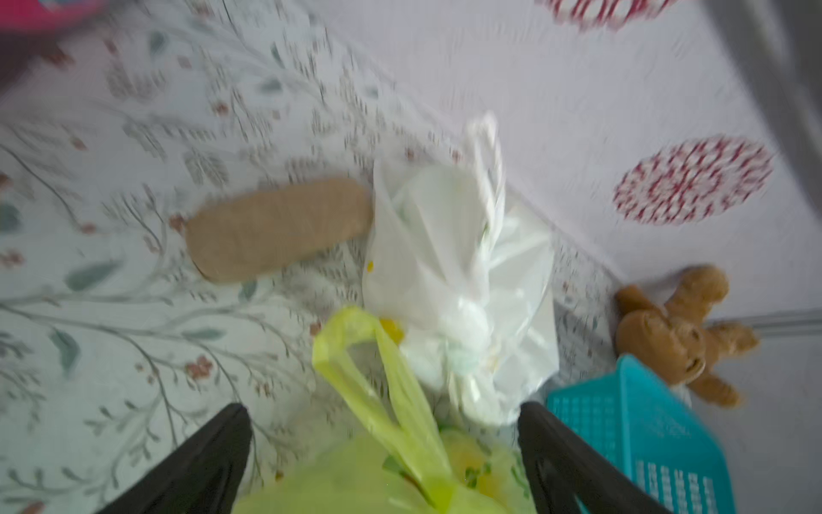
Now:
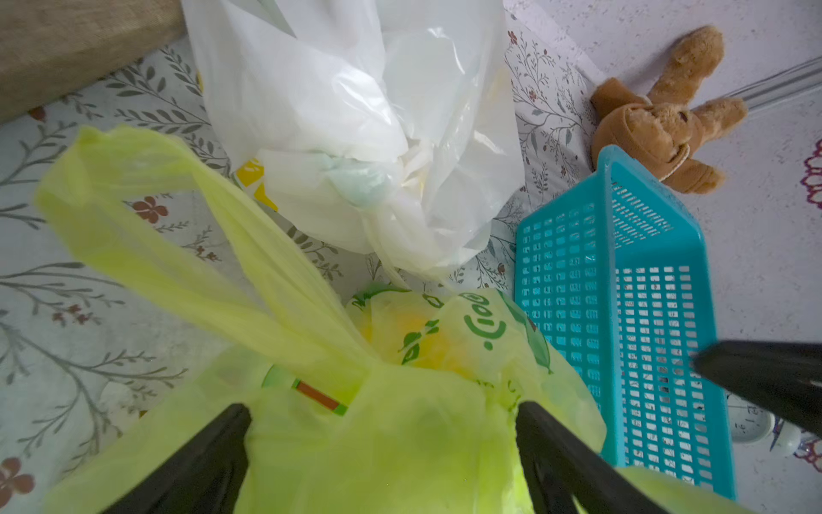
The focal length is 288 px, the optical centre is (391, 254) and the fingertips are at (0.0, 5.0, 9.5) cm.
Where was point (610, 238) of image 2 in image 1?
[626, 433]
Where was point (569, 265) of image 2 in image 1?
[592, 444]
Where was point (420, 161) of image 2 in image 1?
[495, 350]
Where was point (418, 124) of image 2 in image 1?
[496, 328]
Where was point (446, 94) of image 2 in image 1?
[516, 315]
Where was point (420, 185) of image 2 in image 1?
[493, 365]
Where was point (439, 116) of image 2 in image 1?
[510, 326]
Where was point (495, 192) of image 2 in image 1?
[537, 372]
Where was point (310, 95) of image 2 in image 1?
[449, 313]
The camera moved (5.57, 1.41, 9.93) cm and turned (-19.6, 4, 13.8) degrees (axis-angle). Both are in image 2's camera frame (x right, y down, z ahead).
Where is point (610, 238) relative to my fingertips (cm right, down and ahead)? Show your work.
Same point in image 1: (626, 433)
Lens distortion: small, but non-square pixels can throw off triangulation
Depth ≈ 22.1 cm
Right of the camera = (x − centre x) × depth ÷ focal length = (610 − 391) × 22.1 ÷ 288 = 16.8 cm
Down from the camera = (y − centre y) × depth ÷ focal length = (238 − 254) × 22.1 ÷ 288 = -1.2 cm
Offset = (right, down, depth) − fingertips = (16.8, -1.2, 22.1) − (0.0, 5.0, 9.5) = (16.8, -6.2, 12.6) cm
If I closed now, would that point be between the fingertips? no
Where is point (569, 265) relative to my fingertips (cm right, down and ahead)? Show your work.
Same point in image 1: (592, 444)
Lens distortion: small, but non-square pixels can throw off triangulation
Depth ≈ 24.0 cm
Right of the camera = (x − centre x) × depth ÷ focal length = (569 − 391) × 24.0 ÷ 288 = 14.8 cm
Down from the camera = (y − centre y) × depth ÷ focal length = (265 − 254) × 24.0 ÷ 288 = 0.9 cm
Offset = (right, down, depth) − fingertips = (14.8, 0.9, 24.0) − (0.0, 5.0, 9.5) = (14.8, -4.1, 14.5) cm
If I closed now, would that point be between the fingertips? no
